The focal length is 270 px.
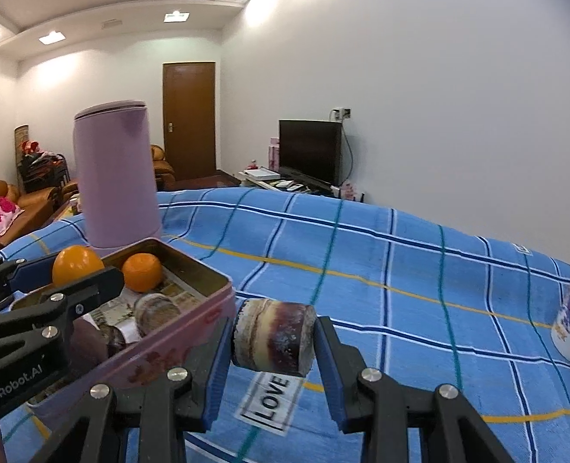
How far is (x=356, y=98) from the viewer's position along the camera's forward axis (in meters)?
1.598

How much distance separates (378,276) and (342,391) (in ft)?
0.869

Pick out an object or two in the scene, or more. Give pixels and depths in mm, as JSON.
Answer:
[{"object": "kettle", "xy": [115, 179], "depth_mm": 314}, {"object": "large orange", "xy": [77, 265], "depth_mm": 115}, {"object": "chunk", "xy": [274, 336], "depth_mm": 103}, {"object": "smaller orange", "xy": [142, 272], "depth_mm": 252}]

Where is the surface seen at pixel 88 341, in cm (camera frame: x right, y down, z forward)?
(-12.3, 6.6, 12.2)

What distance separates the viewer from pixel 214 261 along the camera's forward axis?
338 mm

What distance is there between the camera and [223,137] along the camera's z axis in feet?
13.029

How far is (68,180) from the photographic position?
2.926m

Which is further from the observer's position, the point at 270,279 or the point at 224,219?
the point at 224,219

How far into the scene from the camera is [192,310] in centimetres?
18.1

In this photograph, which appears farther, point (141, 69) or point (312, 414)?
point (141, 69)

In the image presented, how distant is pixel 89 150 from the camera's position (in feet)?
0.935

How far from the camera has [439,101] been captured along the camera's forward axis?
109.5 centimetres

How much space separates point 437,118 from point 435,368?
1.376m

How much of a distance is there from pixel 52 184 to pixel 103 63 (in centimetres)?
202.8

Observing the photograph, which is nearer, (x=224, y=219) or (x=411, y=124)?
(x=224, y=219)

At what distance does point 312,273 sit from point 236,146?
11.482 feet

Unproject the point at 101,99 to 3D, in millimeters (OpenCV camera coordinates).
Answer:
(-2761, -2138, 2984)

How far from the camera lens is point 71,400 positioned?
9.8 centimetres
